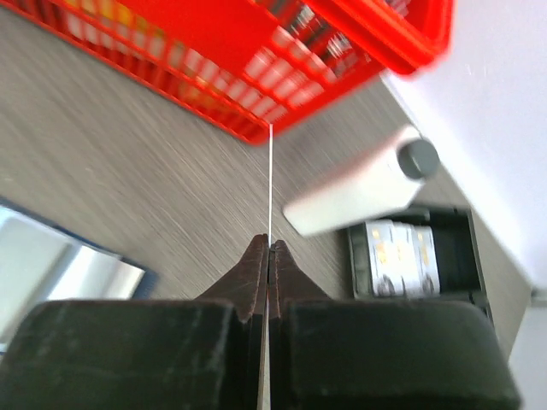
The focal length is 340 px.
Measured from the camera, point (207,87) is 31.1 cm away.
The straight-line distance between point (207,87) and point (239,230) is 15.2 cm.
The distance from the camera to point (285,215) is 39.6 cm.
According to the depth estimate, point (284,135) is 43.0 cm from the camera.
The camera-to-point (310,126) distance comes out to 45.5 cm.
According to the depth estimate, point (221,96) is 31.7 cm from the camera.
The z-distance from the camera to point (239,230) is 37.1 cm.
